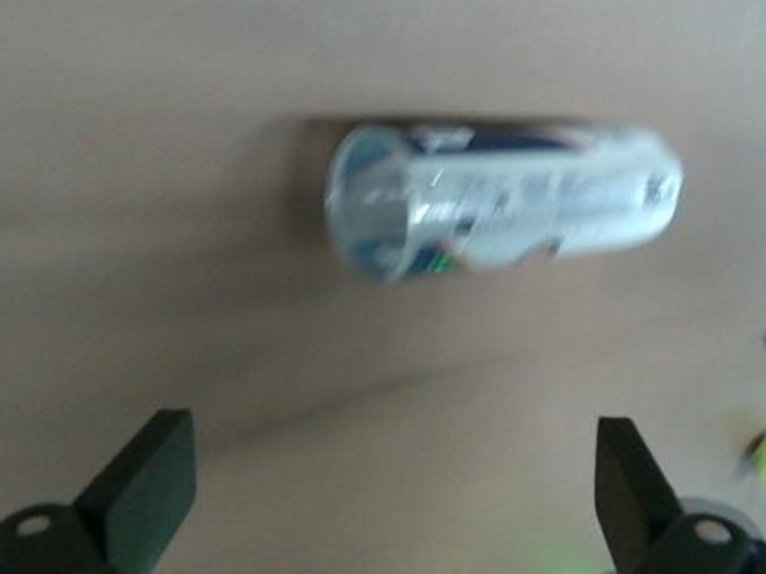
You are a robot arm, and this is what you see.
> In this image, how far are the gripper's fingertips from the can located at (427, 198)? [centimeters] Tell me briefly.
15.1 centimetres.
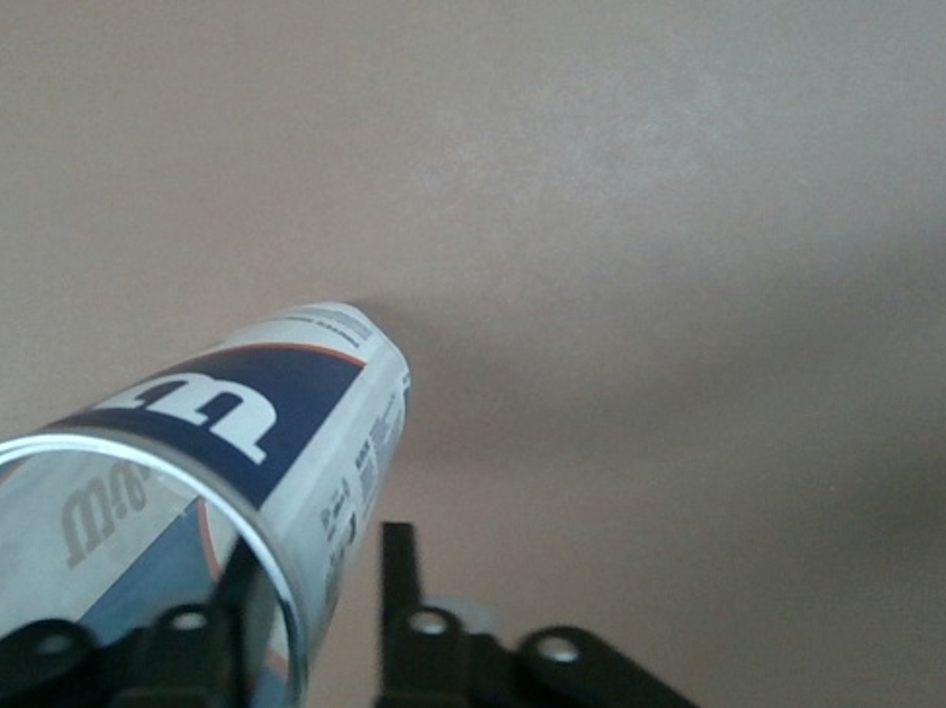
> In this image, how far are the gripper's fingertips from the can? [centimeters] Tell me briefly.
6.3 centimetres.
